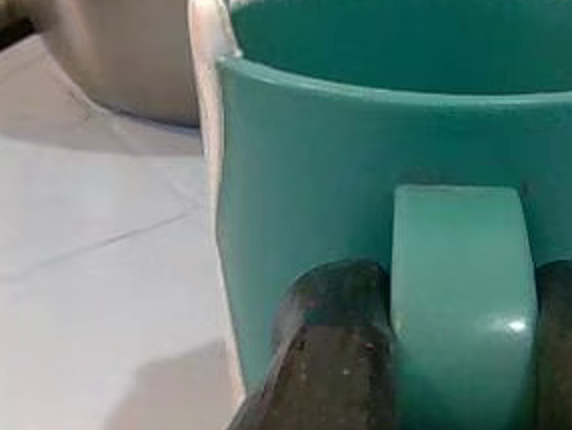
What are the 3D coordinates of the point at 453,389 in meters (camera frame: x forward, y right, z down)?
(0.076, 0.016, 0.016)

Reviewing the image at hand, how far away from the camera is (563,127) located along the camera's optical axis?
9.5cm

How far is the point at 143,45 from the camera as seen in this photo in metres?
0.335

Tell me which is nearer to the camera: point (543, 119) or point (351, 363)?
point (351, 363)

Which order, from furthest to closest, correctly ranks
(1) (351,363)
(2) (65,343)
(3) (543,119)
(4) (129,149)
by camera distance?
(4) (129,149), (2) (65,343), (3) (543,119), (1) (351,363)

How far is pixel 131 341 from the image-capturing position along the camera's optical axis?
0.217m

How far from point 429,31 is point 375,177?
0.086 m

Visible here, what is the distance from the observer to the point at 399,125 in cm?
9.5

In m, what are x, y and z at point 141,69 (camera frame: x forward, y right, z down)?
(0.344, -0.058, -0.059)

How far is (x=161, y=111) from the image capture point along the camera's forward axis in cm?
35.6

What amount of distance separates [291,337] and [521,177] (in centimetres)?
3.8

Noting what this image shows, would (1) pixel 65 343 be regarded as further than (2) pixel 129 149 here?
No

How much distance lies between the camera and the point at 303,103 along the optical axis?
101mm

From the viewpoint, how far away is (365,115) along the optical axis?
0.097 metres

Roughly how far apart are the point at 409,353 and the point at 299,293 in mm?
17

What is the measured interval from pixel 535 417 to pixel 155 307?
16.7 centimetres

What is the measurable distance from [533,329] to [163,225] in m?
0.209

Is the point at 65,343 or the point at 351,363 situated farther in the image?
the point at 65,343

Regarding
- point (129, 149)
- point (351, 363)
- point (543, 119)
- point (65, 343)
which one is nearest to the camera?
point (351, 363)

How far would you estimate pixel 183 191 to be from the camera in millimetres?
300

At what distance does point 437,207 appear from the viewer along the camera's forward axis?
0.093 m

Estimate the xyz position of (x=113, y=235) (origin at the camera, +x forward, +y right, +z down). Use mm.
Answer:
(270, -55, 7)
